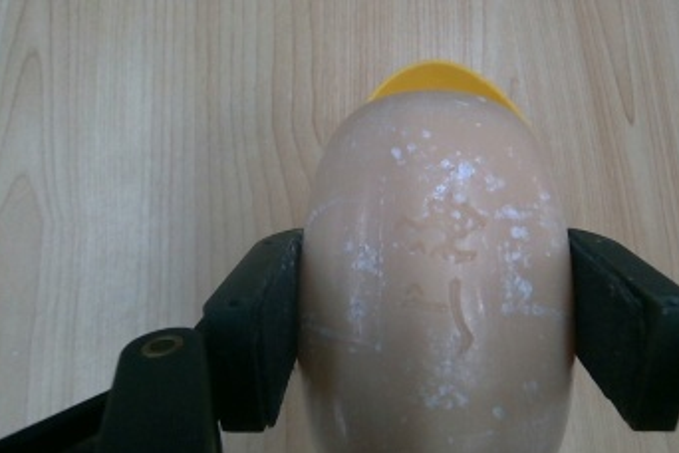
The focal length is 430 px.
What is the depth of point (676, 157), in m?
0.212
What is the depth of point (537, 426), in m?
0.077
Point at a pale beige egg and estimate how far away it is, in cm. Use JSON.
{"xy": [435, 273], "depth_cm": 7.4}
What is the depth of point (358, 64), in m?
0.207
